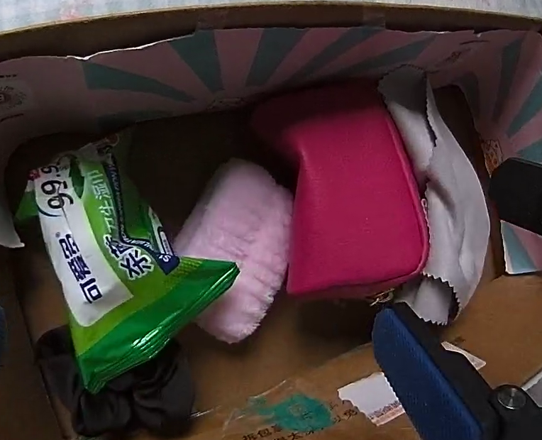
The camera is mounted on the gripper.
Looking through the camera, the magenta pouch at (355, 200) is about 18.5 centimeters away.
Looking at the black scrunchie at (135, 399) and the spot at (60, 304), what sits nearer the lens is the black scrunchie at (135, 399).
Of the pair the green wipes pack at (120, 264) and the spot at (289, 208), the one farther out is the spot at (289, 208).
